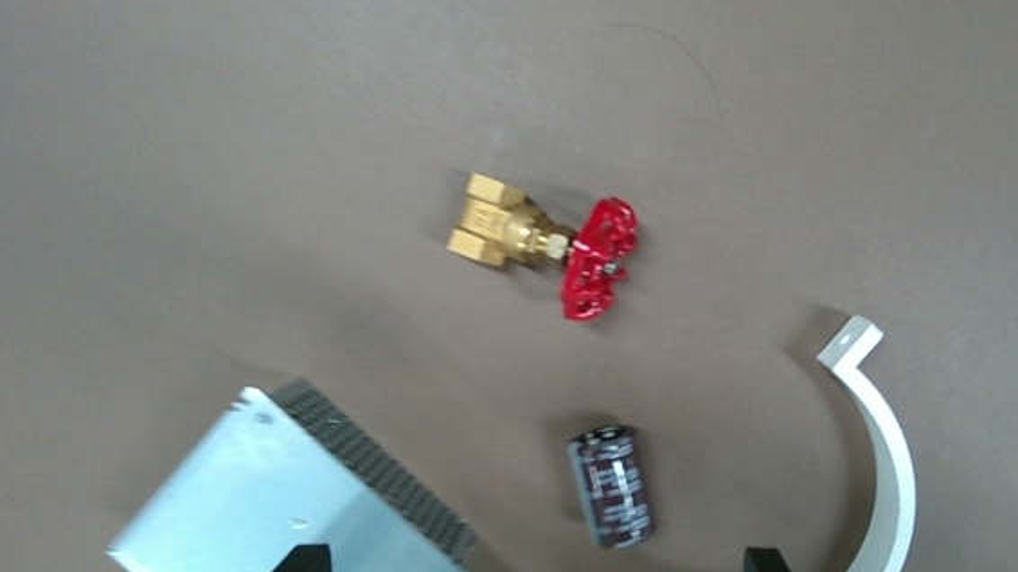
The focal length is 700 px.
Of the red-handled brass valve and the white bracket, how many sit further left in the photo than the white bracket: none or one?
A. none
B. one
B. one
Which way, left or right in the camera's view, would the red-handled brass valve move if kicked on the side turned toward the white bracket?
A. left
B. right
A. left
